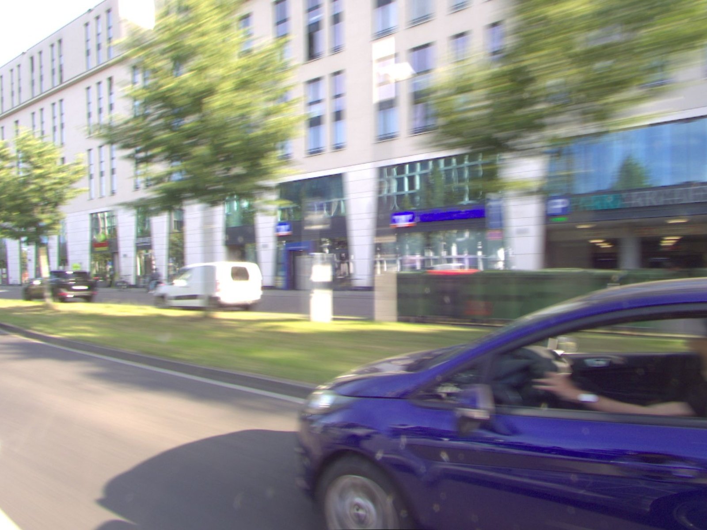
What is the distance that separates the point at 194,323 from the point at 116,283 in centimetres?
3500

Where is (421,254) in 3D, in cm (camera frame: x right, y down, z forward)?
(380, -55, 2392)

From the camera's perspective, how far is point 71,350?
9581mm

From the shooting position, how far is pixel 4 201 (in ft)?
56.1

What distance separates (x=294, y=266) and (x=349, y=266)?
4497mm

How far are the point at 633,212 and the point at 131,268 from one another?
38716 mm

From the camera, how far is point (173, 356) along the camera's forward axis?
25.0 ft

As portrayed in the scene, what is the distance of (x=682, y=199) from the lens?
16683mm

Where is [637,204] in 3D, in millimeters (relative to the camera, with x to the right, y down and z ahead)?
(12028, -2461, 17608)

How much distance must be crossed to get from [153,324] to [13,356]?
3.70 meters

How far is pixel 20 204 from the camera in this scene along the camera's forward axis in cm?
1702

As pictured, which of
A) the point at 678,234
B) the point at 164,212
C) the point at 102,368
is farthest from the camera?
the point at 678,234

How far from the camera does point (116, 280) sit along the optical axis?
41937 millimetres

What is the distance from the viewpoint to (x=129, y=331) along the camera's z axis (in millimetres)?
11271

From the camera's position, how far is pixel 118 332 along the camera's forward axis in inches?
437

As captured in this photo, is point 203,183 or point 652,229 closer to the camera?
point 203,183

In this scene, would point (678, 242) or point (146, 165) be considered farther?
point (678, 242)

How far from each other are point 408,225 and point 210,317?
1365 cm

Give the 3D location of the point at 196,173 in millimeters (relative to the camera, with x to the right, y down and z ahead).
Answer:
(-3639, -2057, 10435)

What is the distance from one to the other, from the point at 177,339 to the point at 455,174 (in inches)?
260

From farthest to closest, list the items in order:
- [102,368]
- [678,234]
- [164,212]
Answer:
1. [678,234]
2. [164,212]
3. [102,368]

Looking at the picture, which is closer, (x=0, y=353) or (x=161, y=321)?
(x=0, y=353)

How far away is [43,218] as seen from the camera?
17880 millimetres
